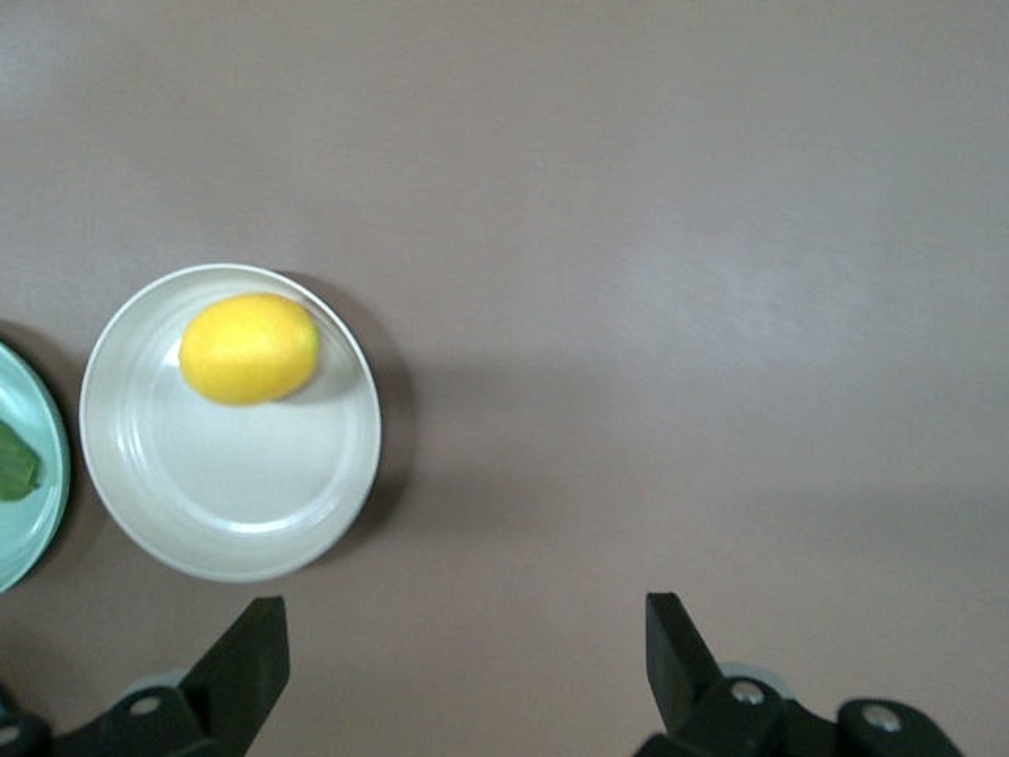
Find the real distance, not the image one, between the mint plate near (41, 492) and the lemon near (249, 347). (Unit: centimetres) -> Approximately 21.4 centimetres.
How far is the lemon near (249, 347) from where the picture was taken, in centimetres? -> It's roughly 33.4 centimetres from the lens.
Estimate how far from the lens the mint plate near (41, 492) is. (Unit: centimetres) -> Its depth is about 41.1 centimetres.
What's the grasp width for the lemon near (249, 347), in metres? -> Around 0.076 metres across.
